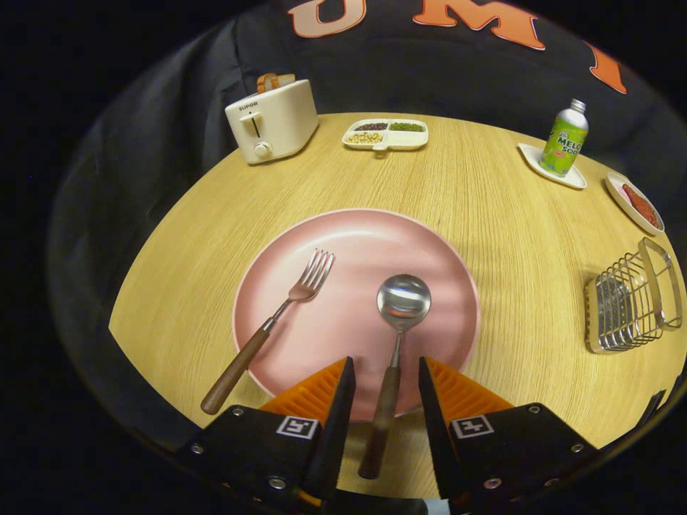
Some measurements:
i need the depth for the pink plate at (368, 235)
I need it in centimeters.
24.2 cm

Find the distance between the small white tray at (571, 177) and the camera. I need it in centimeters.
26.2 cm

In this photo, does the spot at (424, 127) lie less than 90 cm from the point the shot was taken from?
Yes

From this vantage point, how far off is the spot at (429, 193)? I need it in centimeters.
29.0 cm

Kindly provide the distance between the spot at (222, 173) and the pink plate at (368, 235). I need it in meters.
0.409 m

